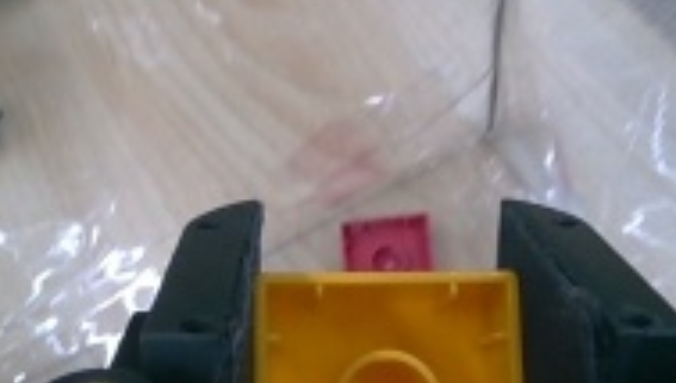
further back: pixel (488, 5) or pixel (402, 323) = pixel (488, 5)
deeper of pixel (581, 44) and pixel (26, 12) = pixel (26, 12)
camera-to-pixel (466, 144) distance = 29.5 centimetres
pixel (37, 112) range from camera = 33.0 centimetres
